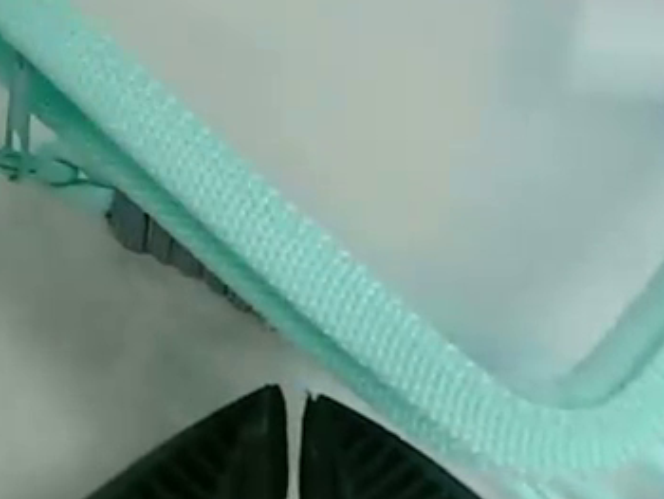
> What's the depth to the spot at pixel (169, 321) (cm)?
15.8
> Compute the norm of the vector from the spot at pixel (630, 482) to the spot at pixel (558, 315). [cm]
3.4
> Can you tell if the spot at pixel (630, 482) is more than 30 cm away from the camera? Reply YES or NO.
NO
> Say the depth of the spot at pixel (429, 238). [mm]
165
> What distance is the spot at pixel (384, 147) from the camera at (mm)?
169
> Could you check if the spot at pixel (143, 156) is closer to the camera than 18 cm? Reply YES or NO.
YES
